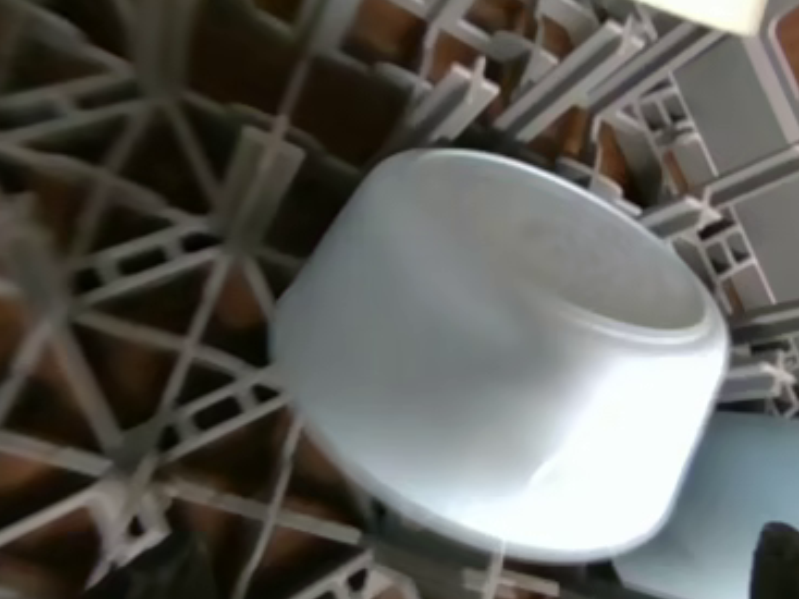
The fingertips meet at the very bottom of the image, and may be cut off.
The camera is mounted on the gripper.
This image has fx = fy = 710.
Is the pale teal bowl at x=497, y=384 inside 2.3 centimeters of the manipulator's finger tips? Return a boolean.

false

